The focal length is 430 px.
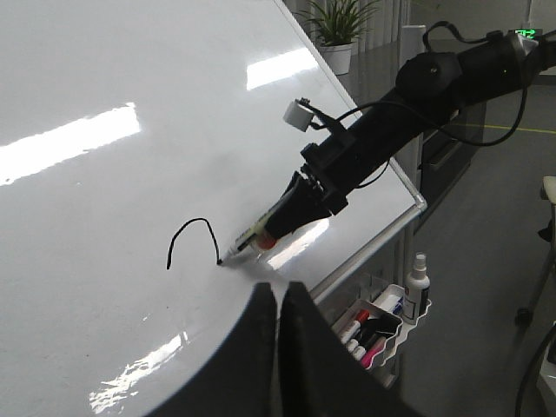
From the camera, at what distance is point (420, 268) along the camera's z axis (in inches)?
29.27

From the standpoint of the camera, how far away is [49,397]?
36.7cm

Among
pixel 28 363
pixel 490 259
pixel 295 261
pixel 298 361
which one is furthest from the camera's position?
pixel 490 259

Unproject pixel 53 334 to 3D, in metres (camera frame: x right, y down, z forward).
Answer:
(-0.201, 0.128, 0.387)

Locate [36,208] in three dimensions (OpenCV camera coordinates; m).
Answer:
(-0.236, 0.017, 0.422)

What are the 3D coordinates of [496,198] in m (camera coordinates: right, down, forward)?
(1.324, 0.045, 2.625)

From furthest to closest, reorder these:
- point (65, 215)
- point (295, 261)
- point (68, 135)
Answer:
point (295, 261), point (68, 135), point (65, 215)

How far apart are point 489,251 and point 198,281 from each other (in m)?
2.026

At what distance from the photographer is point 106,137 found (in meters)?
0.492

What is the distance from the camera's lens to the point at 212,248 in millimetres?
506

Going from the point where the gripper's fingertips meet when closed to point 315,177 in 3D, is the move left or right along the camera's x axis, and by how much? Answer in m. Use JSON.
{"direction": "right", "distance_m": 0.040}

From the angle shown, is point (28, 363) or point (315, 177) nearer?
point (28, 363)

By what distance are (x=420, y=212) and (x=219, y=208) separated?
0.393 m

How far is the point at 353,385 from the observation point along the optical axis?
7.0cm

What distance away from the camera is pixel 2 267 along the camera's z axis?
387 mm

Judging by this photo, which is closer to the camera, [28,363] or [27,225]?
[28,363]

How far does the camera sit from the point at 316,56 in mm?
763

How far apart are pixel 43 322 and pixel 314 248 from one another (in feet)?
1.086

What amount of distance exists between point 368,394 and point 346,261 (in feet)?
1.815

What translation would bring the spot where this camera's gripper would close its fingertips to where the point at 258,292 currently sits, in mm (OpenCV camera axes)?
(-5, -7, -7)

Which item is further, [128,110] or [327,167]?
[128,110]

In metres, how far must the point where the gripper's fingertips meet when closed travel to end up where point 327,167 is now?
0.349

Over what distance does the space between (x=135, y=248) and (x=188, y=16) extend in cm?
36.4

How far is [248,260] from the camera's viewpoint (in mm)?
525

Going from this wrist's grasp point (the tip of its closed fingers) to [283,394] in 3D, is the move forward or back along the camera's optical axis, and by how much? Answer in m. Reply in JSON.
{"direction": "back", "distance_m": 0.023}

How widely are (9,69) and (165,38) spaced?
0.670 ft

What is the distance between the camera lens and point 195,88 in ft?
1.937
